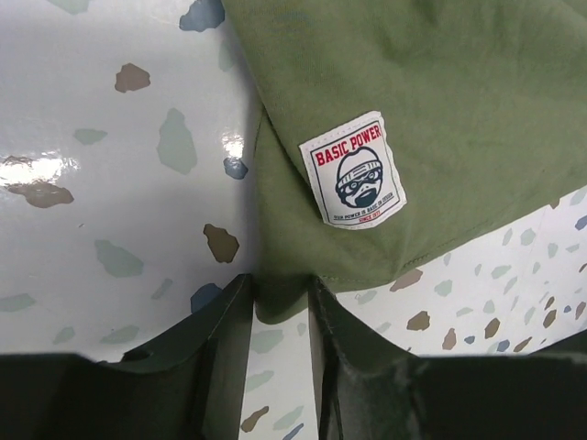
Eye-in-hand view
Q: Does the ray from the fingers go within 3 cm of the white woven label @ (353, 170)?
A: no
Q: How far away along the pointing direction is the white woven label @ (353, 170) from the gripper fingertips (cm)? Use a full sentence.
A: Ignoring sideways offset, the white woven label @ (353, 170) is ahead of the fingertips along the gripper's axis by 1.9 cm.
